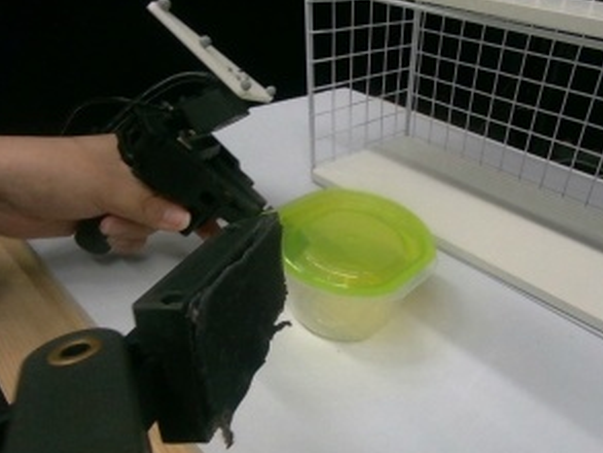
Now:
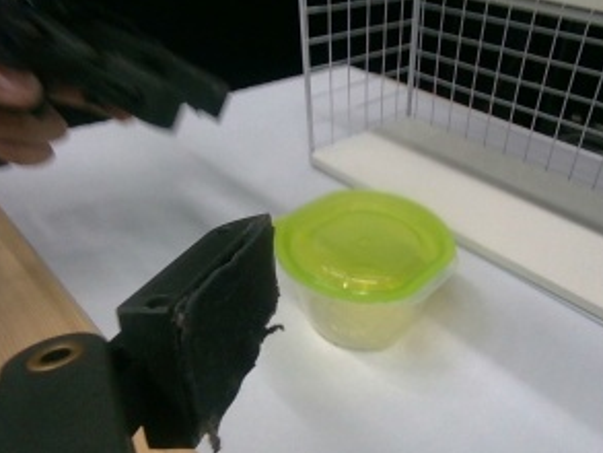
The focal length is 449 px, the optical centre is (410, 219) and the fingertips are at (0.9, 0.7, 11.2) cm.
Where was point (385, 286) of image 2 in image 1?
[366, 281]
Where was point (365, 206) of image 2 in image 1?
[350, 205]
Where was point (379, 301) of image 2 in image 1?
[360, 295]
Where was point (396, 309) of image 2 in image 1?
[376, 304]
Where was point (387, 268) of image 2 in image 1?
[370, 265]
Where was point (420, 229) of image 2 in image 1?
[404, 230]
